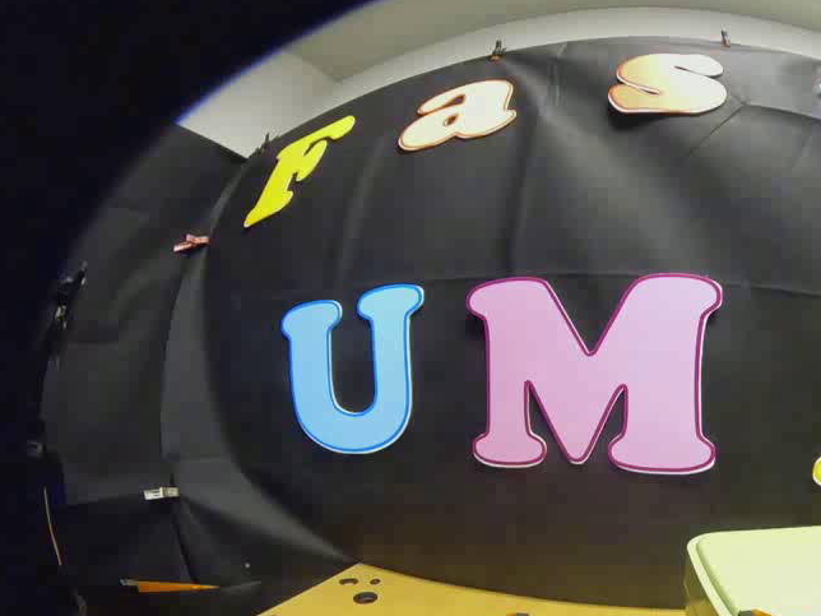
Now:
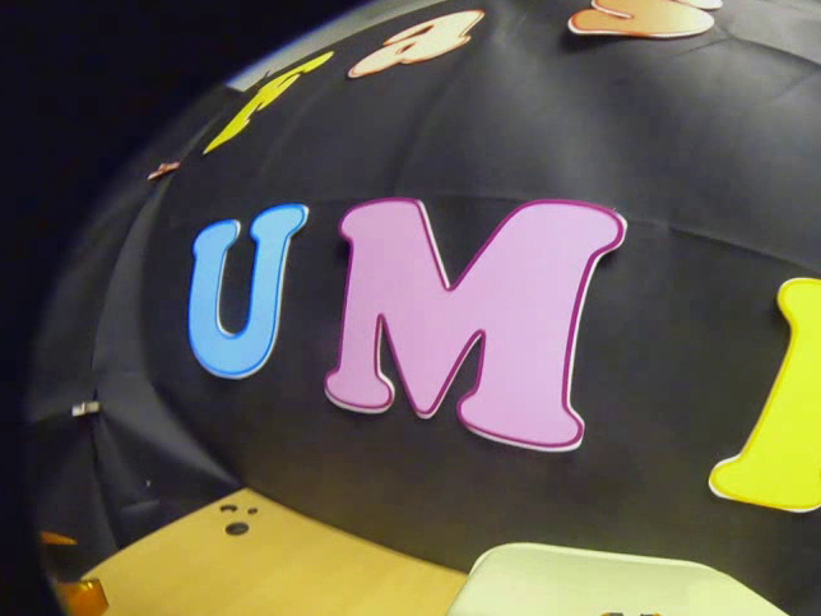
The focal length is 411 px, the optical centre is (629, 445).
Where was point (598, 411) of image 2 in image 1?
[721, 436]
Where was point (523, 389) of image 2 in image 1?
[664, 428]
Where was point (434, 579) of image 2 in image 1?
[578, 612]
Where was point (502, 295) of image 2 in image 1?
[635, 354]
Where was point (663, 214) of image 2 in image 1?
[743, 277]
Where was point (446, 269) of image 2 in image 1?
[583, 338]
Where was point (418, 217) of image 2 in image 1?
[547, 294]
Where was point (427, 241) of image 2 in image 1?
[561, 315]
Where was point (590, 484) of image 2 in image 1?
[720, 496]
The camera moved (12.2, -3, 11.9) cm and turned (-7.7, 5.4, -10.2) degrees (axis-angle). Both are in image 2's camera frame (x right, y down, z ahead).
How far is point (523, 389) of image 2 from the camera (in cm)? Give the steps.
In image 1: (664, 428)
Lens distortion: too large to triangulate
Estimated depth: about 44.0 cm
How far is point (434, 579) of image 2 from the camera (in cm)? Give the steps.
In image 1: (578, 612)
Lens distortion: too large to triangulate
Estimated depth: about 61.3 cm
